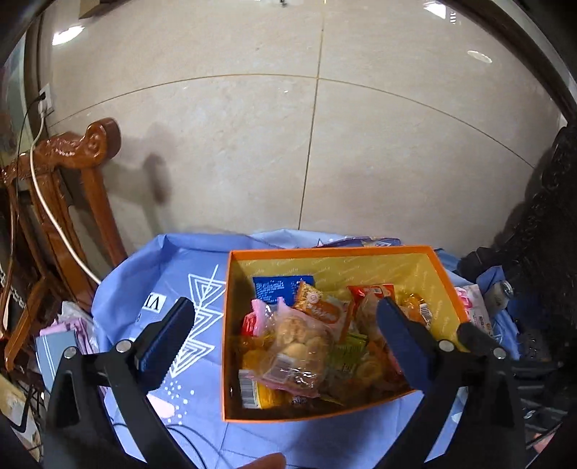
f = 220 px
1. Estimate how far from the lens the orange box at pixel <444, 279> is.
about 29.3 cm
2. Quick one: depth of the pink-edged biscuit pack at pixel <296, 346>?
about 20.8 cm
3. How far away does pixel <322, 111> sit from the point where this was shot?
about 28.2 cm
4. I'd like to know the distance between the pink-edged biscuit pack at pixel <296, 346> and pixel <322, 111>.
about 30.7 cm
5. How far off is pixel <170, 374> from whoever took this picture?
about 26.4 cm
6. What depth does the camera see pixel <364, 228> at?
about 42.7 cm
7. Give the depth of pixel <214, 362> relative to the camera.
about 29.2 cm
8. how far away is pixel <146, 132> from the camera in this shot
about 31.8 cm
